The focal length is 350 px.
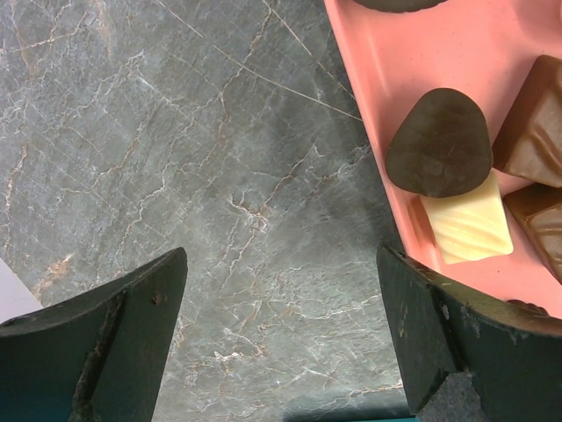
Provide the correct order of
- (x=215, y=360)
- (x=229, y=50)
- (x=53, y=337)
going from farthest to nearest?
(x=215, y=360), (x=229, y=50), (x=53, y=337)

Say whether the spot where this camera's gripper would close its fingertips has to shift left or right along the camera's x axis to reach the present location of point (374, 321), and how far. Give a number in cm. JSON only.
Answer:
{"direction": "right", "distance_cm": 4.5}

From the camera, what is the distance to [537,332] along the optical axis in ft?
0.188

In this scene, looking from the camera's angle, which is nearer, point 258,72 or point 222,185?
point 258,72

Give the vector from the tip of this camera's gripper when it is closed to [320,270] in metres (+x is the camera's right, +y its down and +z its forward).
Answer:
(0.018, 0.009, 0.016)

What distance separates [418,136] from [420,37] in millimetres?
33

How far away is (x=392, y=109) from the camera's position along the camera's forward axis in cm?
12.2

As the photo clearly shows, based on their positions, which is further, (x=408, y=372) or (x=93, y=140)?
(x=93, y=140)

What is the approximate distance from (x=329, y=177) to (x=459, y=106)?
0.056m

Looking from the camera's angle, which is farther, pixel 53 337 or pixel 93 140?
pixel 93 140

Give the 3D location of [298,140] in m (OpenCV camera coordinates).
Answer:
(0.005, -0.029, 0.140)

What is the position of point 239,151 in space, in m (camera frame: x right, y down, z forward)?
(-0.020, -0.027, 0.151)

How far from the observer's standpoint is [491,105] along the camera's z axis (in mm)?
112

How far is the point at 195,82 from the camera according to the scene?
5.60 inches

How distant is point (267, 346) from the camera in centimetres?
20.1

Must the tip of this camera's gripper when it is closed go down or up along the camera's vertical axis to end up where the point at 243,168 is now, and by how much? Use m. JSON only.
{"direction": "up", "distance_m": 0.038}

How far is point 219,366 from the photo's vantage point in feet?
0.734

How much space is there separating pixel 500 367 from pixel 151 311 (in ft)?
0.311

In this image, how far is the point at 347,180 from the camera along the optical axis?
0.465 ft

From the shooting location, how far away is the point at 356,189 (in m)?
0.142

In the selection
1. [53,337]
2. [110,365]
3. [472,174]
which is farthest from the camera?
[472,174]

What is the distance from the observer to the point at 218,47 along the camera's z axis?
5.24 inches

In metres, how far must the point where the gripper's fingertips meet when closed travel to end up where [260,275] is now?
0.034

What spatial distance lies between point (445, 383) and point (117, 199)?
0.171 meters

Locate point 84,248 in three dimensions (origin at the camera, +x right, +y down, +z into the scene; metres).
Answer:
(-0.124, 0.022, 0.211)

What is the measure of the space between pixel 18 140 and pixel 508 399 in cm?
23.7

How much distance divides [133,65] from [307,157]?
0.085 m
